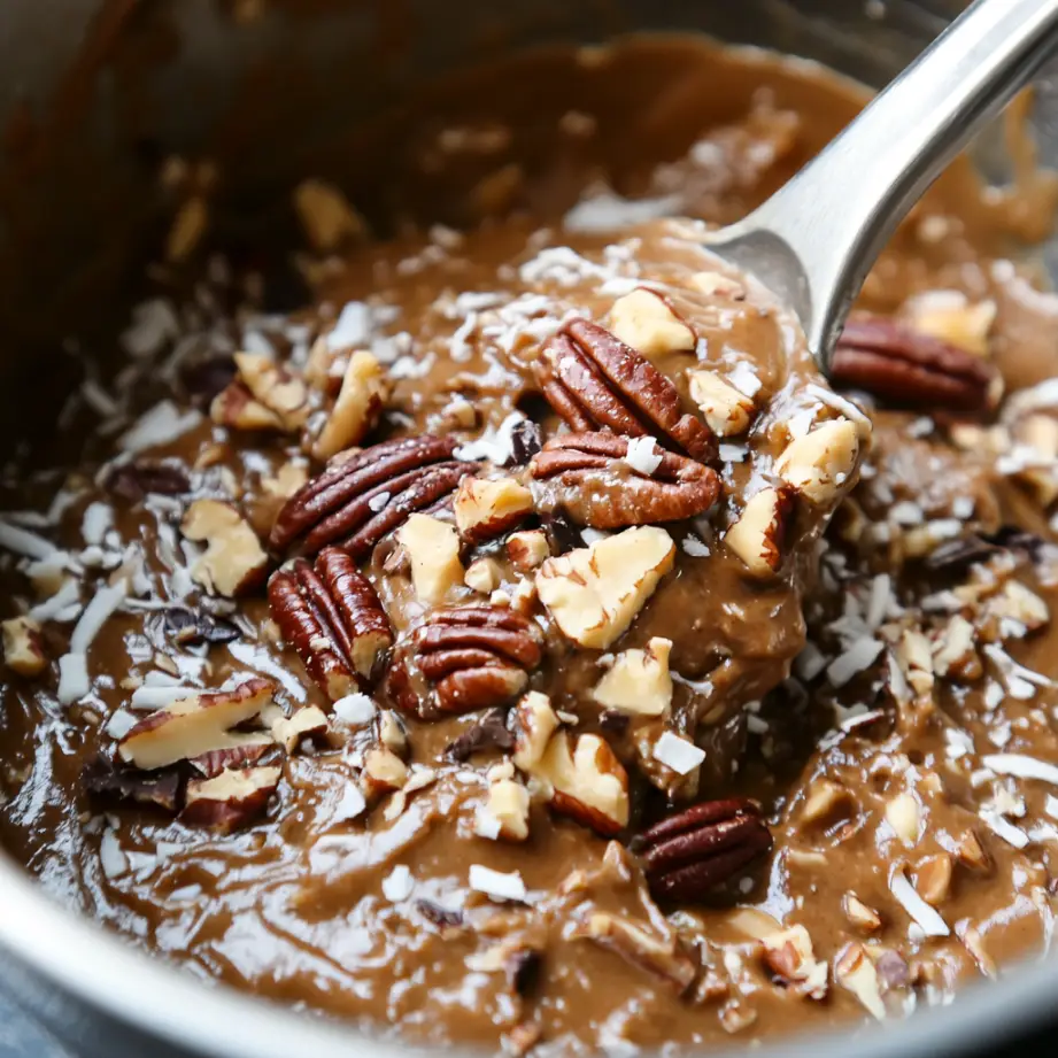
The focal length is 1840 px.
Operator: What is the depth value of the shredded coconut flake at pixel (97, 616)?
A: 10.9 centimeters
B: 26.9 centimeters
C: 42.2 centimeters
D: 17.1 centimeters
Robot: B
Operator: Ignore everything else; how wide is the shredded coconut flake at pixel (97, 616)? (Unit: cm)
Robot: 0.3 centimeters
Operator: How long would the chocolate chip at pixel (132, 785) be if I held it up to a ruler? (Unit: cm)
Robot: 1.4 centimeters
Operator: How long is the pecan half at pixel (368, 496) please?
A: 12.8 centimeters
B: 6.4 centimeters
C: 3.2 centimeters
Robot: C
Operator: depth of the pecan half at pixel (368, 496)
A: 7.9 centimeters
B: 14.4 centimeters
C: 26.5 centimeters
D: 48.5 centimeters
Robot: C
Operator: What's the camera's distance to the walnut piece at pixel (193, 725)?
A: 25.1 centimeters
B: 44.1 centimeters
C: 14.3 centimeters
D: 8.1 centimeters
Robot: A
